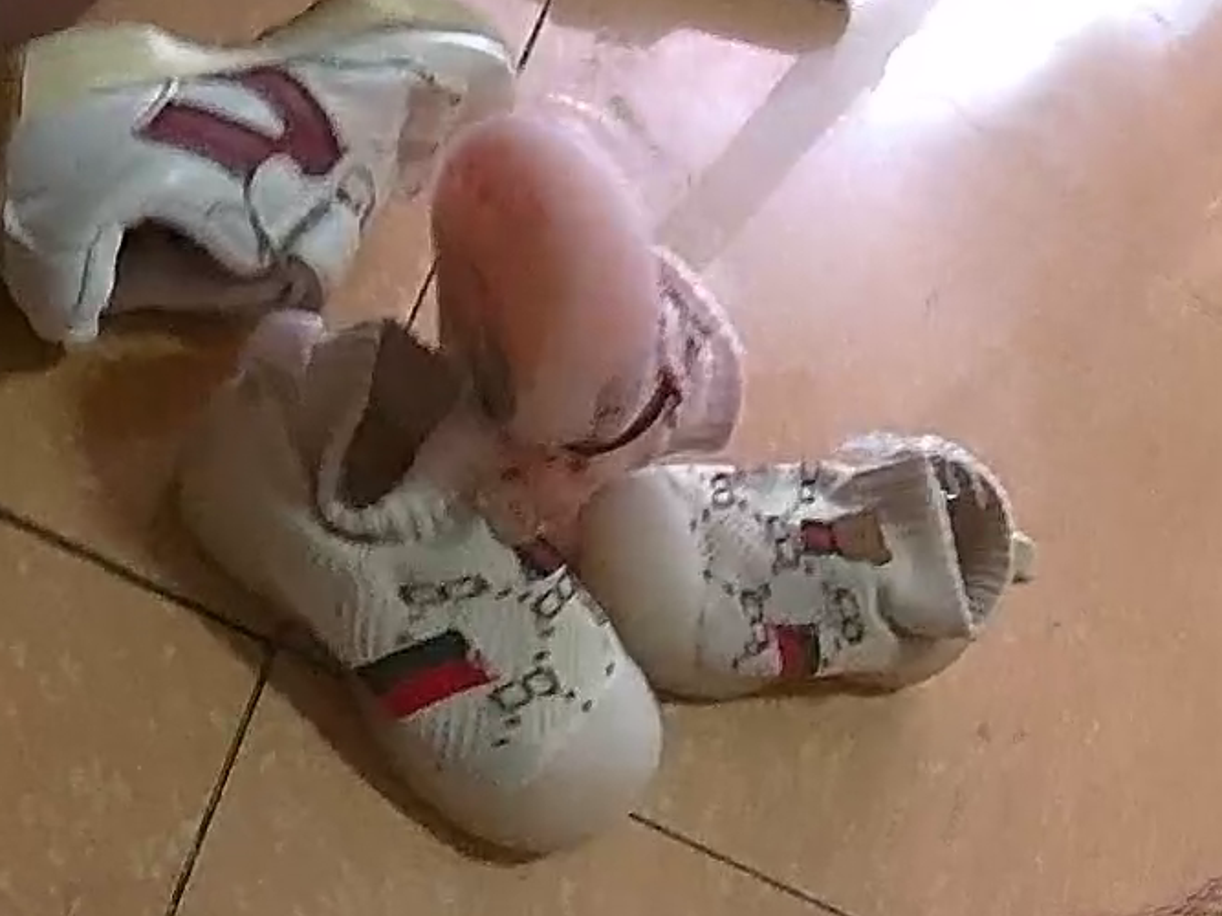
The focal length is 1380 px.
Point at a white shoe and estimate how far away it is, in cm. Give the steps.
Position in the image: (330, 471)
Endpoints: (246, 359), (632, 805)
Size in pixels = √((632 − 246)² + (805 − 359)²) = 590 px
True size ≈ 13.2 cm
Depth = focal length × true size / size in pixels = 1380 × 13.2 / 590 = 30.9 cm
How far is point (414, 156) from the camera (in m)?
0.35
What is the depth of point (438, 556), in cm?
29.3
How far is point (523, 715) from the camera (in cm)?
29.6
